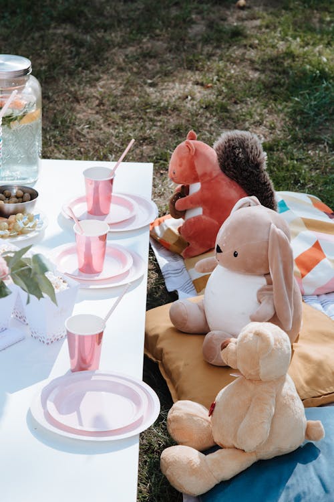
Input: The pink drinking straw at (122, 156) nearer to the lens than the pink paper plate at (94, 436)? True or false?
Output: false
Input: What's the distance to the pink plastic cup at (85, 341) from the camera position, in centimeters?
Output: Somewhere near 170.6 centimeters.
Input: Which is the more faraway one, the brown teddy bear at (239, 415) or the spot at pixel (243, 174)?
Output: The spot at pixel (243, 174) is more distant.
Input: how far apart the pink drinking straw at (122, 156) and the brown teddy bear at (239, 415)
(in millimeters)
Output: It's about 634 millimeters.
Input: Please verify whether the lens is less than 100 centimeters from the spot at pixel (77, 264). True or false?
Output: false
